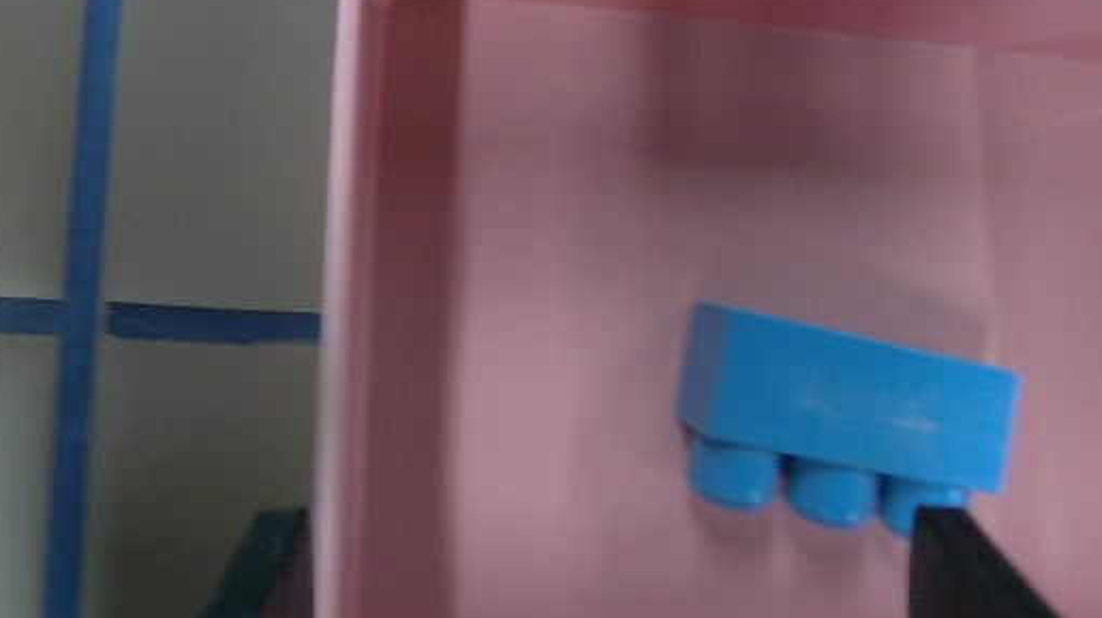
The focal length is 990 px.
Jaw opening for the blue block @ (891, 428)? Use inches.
2 inches wide.
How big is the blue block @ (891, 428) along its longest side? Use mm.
Roughly 99 millimeters at its longest.
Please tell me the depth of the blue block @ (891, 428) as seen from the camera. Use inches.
I'd estimate 12 inches.
